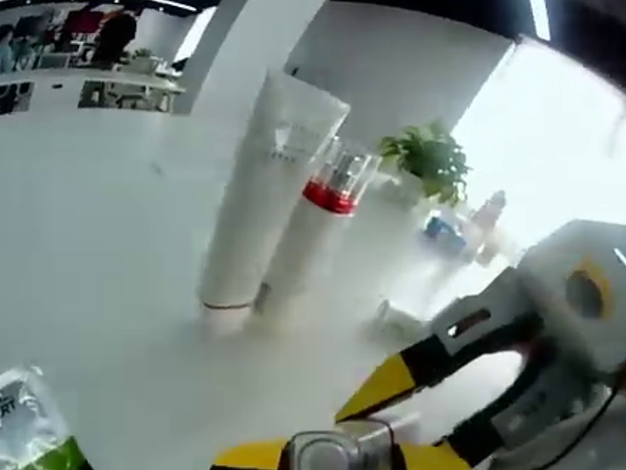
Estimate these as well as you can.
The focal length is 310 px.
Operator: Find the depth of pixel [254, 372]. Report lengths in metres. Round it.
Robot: 0.20
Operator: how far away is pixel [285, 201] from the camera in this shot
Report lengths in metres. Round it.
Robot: 0.19
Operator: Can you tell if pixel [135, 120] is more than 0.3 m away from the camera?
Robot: yes
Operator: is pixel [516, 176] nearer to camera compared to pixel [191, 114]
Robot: yes
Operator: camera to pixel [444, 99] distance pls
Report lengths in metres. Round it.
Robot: 2.13
